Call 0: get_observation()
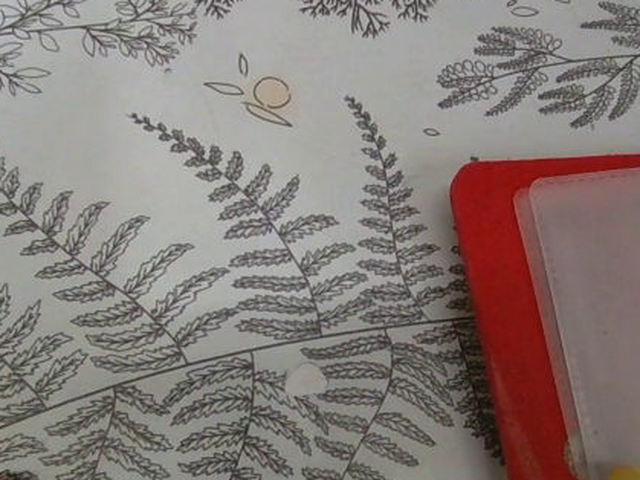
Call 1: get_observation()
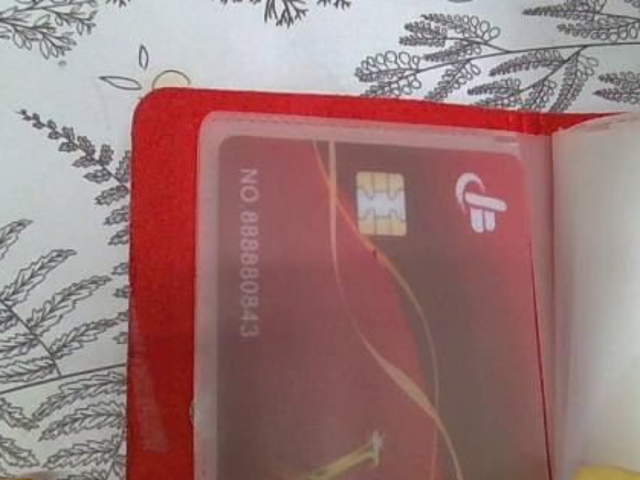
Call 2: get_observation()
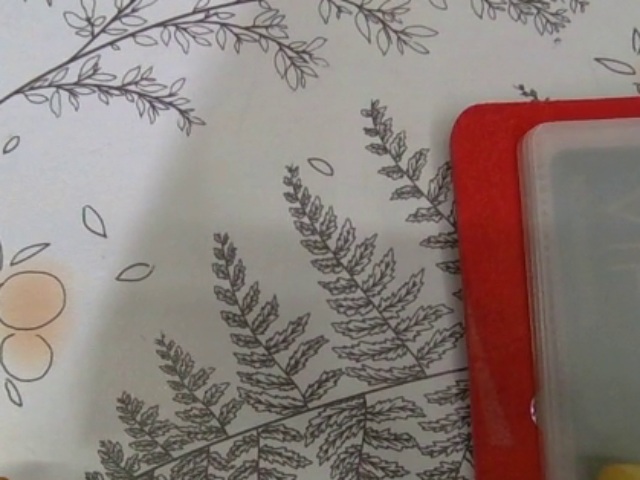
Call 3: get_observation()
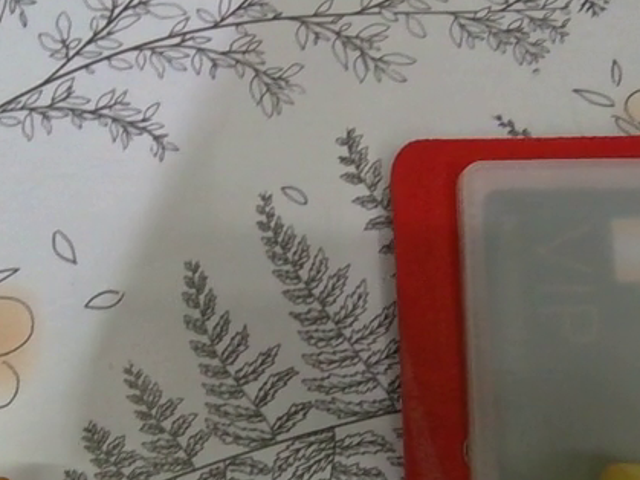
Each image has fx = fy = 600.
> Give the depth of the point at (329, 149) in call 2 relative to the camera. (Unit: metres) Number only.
0.112
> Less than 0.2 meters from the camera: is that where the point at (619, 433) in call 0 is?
Yep.
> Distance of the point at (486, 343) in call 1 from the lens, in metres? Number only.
0.106
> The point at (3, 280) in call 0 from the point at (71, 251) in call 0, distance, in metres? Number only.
0.013
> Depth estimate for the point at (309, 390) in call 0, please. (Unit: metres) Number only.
0.105
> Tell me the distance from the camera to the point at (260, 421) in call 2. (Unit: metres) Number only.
0.102
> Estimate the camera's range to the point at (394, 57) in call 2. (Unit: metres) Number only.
0.117
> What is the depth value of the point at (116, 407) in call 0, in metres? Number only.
0.099
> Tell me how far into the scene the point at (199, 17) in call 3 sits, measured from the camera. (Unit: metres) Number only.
0.117
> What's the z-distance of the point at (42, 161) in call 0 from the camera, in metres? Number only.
0.111
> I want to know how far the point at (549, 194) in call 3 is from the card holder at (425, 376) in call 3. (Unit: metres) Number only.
0.039
